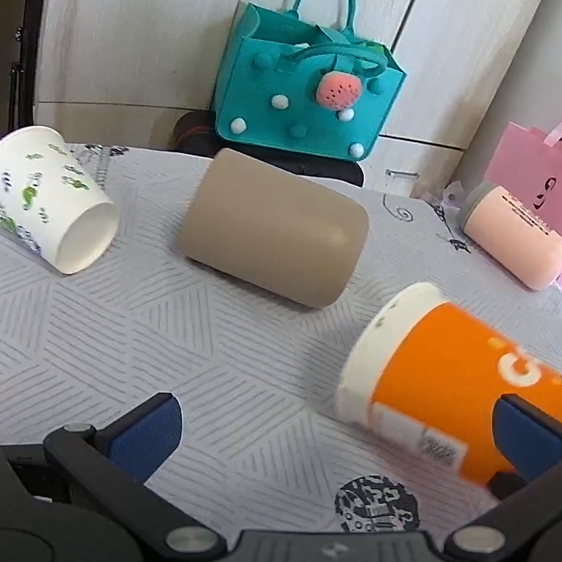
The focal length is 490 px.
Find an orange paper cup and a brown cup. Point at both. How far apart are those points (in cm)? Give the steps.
Orange paper cup: at (425, 374), depth ≈ 21.7 cm
Brown cup: at (258, 223), depth ≈ 28.6 cm
Difference across the image ≈ 11.5 cm
Depth difference = 28.6 - 21.7 = 6.9 cm
Total distance = √(difference across the image² + depth difference²) = √(11.5² + 6.9²) = 13.4 cm
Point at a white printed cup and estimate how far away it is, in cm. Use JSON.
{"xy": [32, 185], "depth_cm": 24.2}
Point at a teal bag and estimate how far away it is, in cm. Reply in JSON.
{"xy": [298, 87], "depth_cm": 74.5}
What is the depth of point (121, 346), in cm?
25.2
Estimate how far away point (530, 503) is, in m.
0.067
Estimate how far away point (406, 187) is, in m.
1.284
